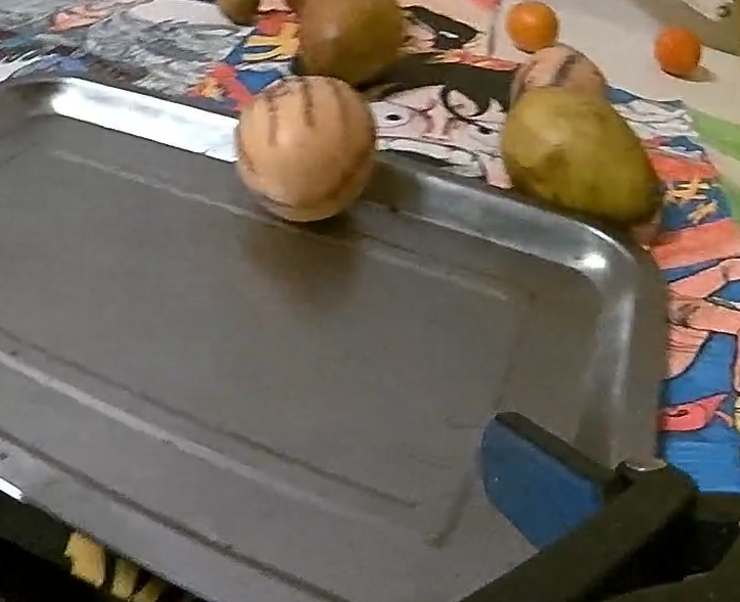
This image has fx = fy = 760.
(1) For this image, determine the depth of the spot at pixel <398, 264>. (in millimeters)
Solution: 281
(2) For this image, determine the depth of the spot at pixel <227, 522>. (in millimeters)
Solution: 187
(3) For this image, determine the depth of the spot at pixel <521, 289>. (in millimeters)
Solution: 278
(4) For this image, determine the depth of the spot at pixel <171, 558>. (in millimeters)
Solution: 155
(5) For this image, determine the depth of the spot at pixel <450, 118>. (in millimeters)
Solution: 382
(6) For this image, determine the depth of the spot at pixel <268, 573>. (in millimeters)
Solution: 162
(7) What's the camera's distance to the spot at pixel <520, 124> in millimeters?
Solution: 307
(8) How far are the spot at pixel <450, 118> and the spot at pixel <268, 573> from each other in millimeters?
Solution: 275
